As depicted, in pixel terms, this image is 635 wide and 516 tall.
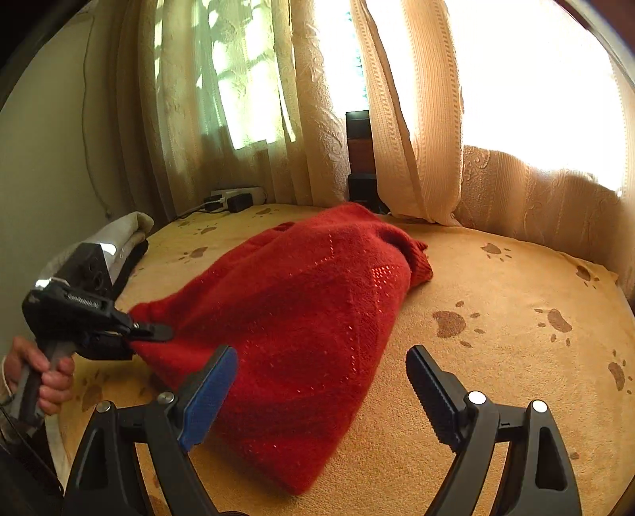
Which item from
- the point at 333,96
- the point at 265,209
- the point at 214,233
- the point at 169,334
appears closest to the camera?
the point at 169,334

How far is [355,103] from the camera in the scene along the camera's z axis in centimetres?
39.6

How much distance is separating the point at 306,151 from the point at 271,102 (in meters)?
0.18

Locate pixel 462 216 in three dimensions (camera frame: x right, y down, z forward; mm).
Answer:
(289, -129, 428)

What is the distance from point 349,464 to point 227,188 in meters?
0.80

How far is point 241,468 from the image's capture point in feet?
0.42

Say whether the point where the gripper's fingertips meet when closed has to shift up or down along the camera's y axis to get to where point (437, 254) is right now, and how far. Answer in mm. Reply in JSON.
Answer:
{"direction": "up", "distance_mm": 76}

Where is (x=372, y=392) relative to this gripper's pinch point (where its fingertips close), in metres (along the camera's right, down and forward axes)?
(0.039, 0.052, 0.047)

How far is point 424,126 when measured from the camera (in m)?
0.30

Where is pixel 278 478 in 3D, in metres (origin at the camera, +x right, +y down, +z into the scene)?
(-0.026, 0.120, 0.110)

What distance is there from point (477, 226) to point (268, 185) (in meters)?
0.53

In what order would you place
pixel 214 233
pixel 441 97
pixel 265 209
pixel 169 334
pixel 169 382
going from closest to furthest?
pixel 169 382 → pixel 169 334 → pixel 441 97 → pixel 214 233 → pixel 265 209

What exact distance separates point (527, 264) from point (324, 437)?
0.40m

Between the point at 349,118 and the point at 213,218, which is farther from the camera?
the point at 213,218

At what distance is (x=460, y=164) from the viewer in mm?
311

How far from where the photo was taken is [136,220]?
409mm

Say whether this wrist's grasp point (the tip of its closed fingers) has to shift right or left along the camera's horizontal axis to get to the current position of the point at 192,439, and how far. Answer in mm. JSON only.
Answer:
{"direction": "left", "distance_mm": 43}

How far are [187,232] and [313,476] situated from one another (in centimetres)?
61.9

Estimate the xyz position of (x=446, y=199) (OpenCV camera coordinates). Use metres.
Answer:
(0.209, -0.133, 0.354)

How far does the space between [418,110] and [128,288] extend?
0.59 m

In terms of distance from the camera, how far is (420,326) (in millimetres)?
229

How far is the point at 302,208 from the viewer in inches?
22.98

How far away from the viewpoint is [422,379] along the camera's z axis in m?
0.09

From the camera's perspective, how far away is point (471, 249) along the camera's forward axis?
0.35m

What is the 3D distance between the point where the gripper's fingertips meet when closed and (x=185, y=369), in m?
0.11

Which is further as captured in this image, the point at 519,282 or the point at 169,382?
the point at 519,282

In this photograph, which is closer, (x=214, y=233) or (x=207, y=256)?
(x=207, y=256)
